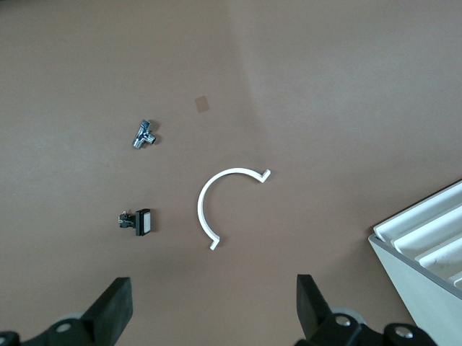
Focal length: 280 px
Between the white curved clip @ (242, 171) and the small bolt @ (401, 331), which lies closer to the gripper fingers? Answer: Closer one's the small bolt.
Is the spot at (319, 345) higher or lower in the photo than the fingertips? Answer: In the photo, the spot at (319, 345) appears lower than the fingertips.
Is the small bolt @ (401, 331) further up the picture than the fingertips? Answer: No.
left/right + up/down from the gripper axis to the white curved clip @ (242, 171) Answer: You'd move 1.1 inches right and 1.5 inches up.
